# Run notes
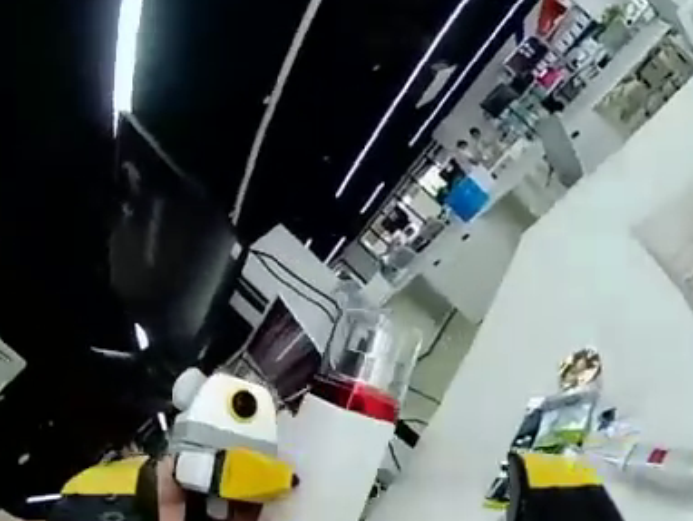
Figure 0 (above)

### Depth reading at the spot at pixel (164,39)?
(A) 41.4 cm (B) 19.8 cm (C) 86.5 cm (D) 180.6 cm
D

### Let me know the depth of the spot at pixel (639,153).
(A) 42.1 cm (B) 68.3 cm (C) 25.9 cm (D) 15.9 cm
B

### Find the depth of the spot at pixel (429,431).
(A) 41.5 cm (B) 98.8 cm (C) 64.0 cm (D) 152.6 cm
C

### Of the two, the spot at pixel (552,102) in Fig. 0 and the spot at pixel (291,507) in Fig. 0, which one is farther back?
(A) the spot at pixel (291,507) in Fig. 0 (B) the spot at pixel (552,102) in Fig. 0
B

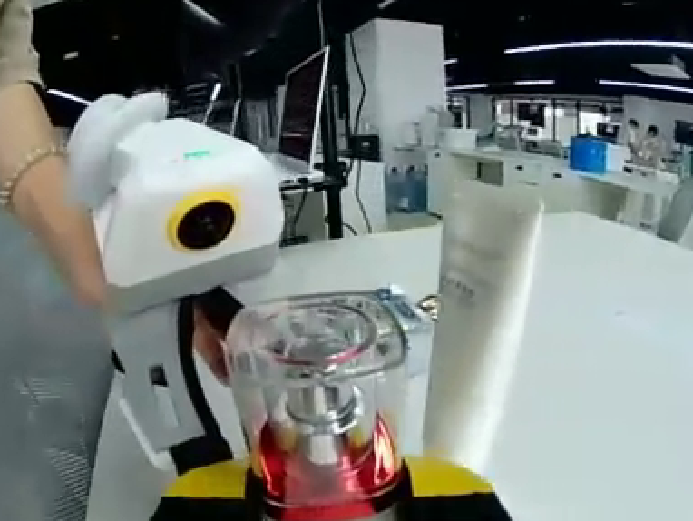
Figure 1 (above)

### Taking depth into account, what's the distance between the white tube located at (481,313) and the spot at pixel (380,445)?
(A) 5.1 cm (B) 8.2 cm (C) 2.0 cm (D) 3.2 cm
B

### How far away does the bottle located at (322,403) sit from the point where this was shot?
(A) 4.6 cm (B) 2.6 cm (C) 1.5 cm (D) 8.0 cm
D

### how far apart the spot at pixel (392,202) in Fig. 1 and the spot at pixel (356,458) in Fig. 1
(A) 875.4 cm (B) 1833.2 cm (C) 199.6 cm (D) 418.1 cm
D

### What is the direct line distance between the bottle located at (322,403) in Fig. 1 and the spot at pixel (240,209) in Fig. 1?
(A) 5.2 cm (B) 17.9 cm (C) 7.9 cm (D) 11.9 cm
C

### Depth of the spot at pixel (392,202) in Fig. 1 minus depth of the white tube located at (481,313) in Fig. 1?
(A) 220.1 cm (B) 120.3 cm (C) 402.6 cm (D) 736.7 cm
C

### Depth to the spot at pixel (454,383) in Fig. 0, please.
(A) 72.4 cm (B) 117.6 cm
A

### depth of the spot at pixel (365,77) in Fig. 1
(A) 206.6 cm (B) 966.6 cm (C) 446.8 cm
C

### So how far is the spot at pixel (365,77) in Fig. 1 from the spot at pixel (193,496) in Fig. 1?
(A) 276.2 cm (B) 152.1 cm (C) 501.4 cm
C

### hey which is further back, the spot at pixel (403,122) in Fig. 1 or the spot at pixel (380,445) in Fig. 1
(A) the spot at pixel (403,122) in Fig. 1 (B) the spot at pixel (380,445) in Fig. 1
A

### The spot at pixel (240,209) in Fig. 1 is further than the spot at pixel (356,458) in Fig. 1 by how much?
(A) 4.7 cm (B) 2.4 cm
A

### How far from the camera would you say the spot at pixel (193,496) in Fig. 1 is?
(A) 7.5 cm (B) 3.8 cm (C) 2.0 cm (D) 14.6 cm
A

